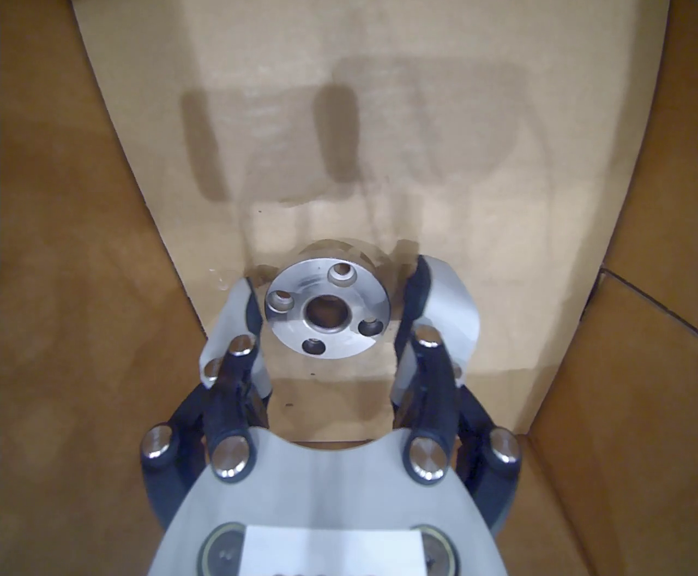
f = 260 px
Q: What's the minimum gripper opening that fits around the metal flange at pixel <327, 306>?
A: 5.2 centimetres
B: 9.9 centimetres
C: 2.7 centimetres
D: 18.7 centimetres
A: A
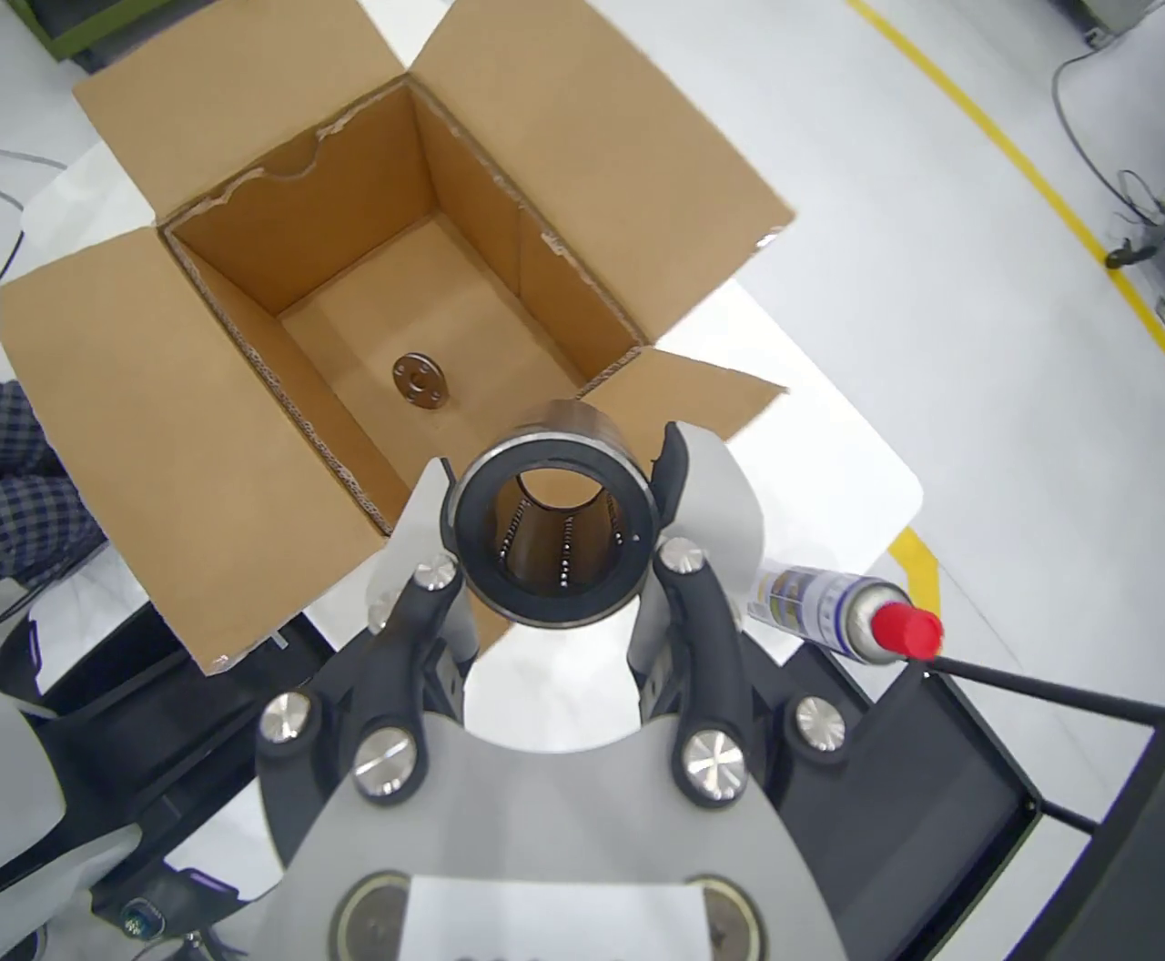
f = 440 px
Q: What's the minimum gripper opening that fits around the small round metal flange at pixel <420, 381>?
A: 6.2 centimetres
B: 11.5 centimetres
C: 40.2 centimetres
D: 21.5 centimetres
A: A
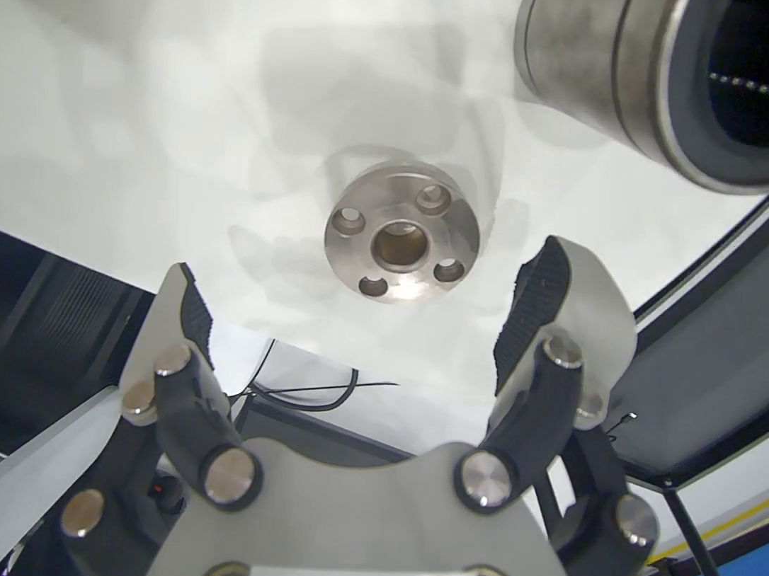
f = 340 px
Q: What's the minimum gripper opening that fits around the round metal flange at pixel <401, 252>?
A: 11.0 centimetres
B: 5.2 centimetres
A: B
